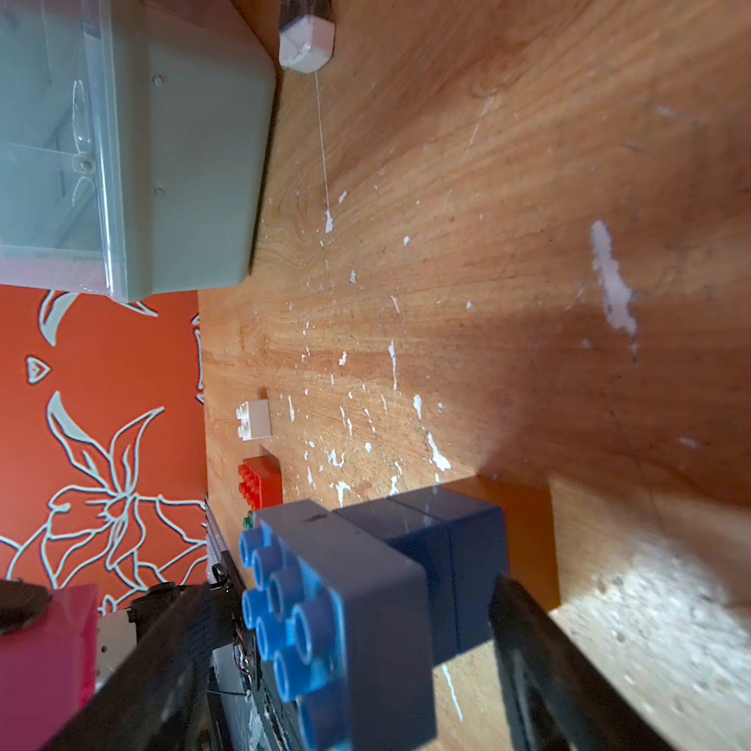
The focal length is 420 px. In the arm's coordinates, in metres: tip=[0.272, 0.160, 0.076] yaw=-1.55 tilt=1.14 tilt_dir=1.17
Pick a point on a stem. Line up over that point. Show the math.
Stem: at (441, 572)
Going straight down, the gripper lands at: (445, 577)
Offset right in the image ≈ 0.001 m
Offset up in the image ≈ 0.002 m
Image right, in the arm's axes = (cos(yaw), sin(yaw)) = (cos(-1.55), sin(-1.55)) = (0.021, -1.000)
Image up, in the arm's axes = (-sin(yaw), cos(yaw)) = (1.000, 0.021)
Move = offset right * image right + offset up * image up = 0.001 * (0.021, -1.000) + 0.002 * (1.000, 0.021) = (0.002, -0.001) m
Target = tip + move = (0.272, 0.160) + (0.002, -0.001) = (0.274, 0.159) m
Distance to move = sqrt(0.002^2 + (-0.001)^2) = 0.002 m
Lined up already (within 0.02 m)? 0.002 < 0.02, so yes
